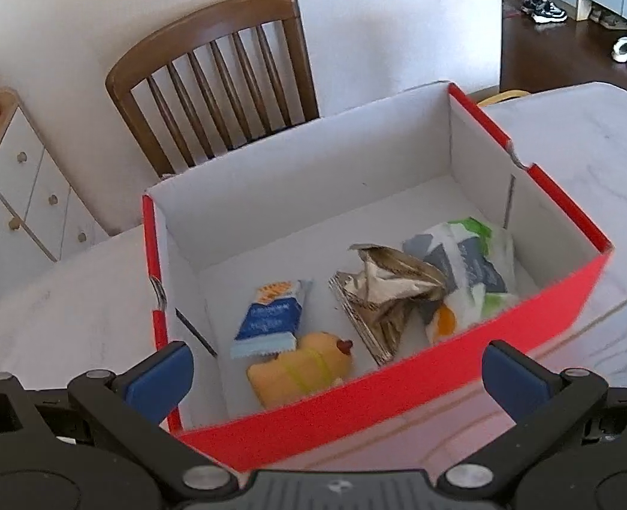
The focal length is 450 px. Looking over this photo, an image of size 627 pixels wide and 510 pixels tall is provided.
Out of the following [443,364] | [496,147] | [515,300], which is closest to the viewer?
[443,364]

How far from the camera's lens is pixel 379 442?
0.300 metres

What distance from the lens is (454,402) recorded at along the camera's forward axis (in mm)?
305

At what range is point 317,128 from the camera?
14.17 inches

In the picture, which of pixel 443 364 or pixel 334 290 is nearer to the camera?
pixel 443 364

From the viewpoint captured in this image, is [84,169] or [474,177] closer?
[474,177]

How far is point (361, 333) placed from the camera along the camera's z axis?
1.136ft

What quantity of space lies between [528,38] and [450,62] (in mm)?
1230

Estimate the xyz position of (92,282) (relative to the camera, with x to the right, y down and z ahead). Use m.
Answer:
(-0.245, 0.031, 0.456)

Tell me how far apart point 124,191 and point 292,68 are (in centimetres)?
56.8

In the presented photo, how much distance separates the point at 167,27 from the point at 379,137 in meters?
0.689

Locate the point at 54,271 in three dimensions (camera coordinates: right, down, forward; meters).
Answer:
(-0.315, 0.022, 0.483)

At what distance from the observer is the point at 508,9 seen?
2214 mm

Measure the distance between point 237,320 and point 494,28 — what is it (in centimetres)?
120.2

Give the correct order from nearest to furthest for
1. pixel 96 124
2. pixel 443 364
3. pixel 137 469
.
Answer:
pixel 137 469, pixel 443 364, pixel 96 124

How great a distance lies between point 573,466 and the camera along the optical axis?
5.5 centimetres

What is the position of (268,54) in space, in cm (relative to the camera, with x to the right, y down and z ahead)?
(-10.8, -46.4, 97.0)

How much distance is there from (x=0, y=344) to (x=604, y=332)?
61.7cm

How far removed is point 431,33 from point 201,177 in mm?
1013

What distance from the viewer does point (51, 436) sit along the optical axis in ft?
0.225

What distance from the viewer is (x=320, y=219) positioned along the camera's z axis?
1.418 feet

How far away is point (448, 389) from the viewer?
0.995 feet

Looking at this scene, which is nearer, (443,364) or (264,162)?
(443,364)
